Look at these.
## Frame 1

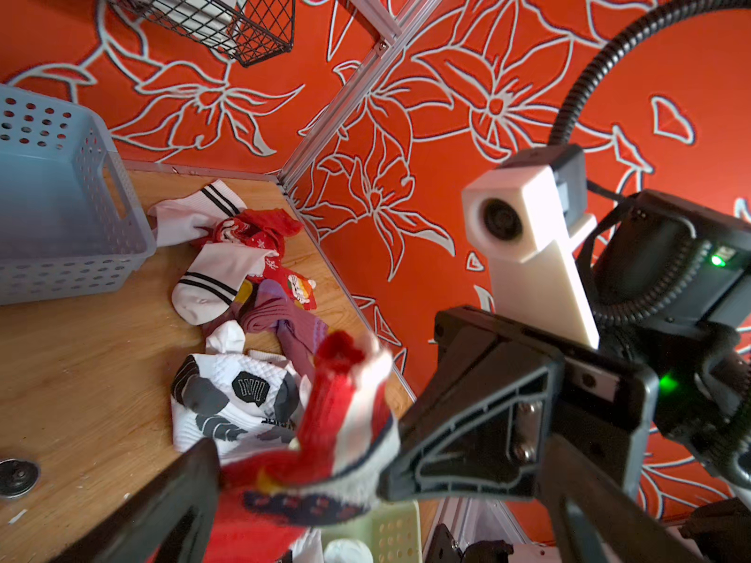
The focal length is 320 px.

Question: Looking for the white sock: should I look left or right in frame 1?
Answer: left

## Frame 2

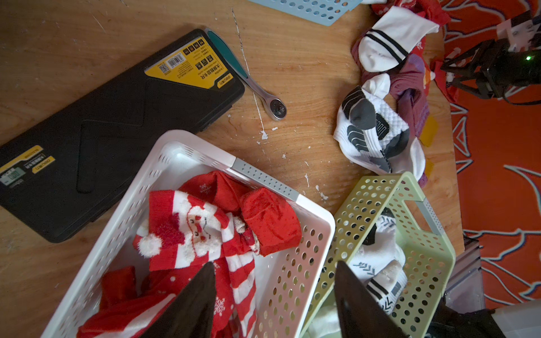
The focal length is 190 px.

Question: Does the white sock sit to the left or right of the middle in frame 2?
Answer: right

